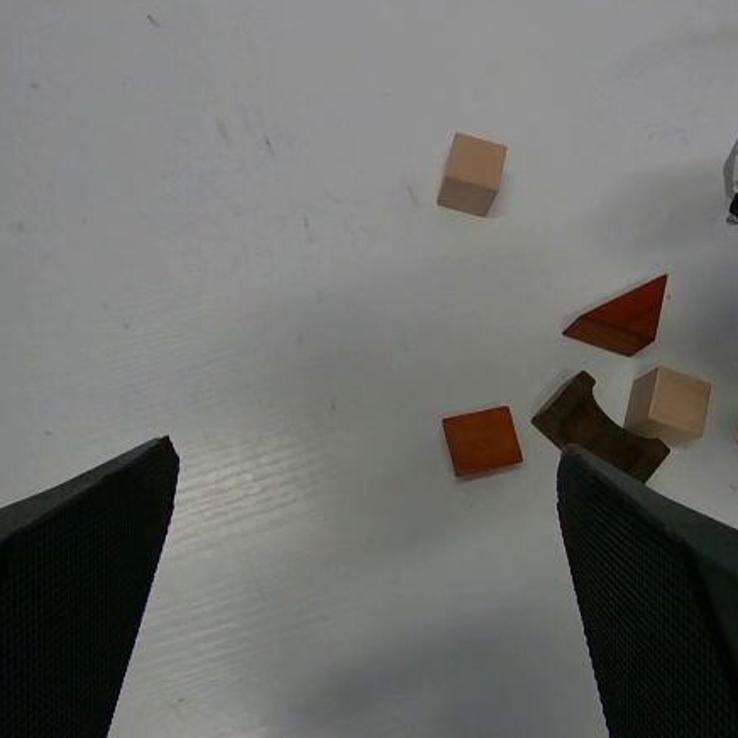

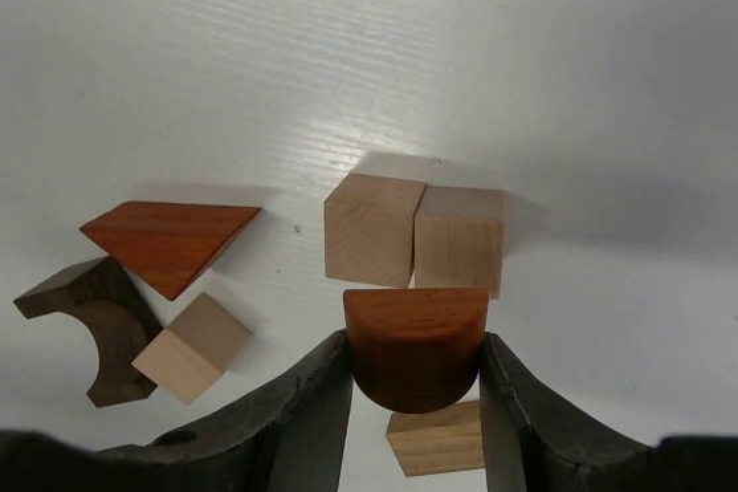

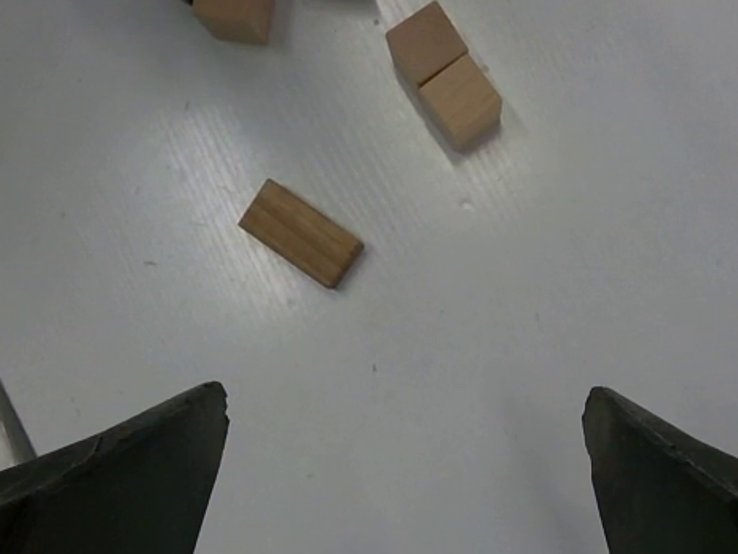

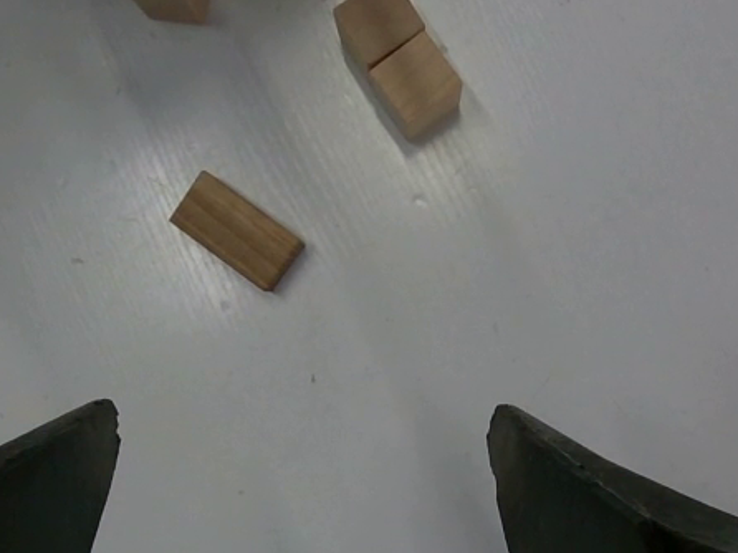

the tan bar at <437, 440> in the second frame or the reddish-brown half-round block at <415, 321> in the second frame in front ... The reddish-brown half-round block.
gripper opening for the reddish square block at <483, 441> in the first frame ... 37 mm.
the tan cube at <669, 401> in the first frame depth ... 337 mm.
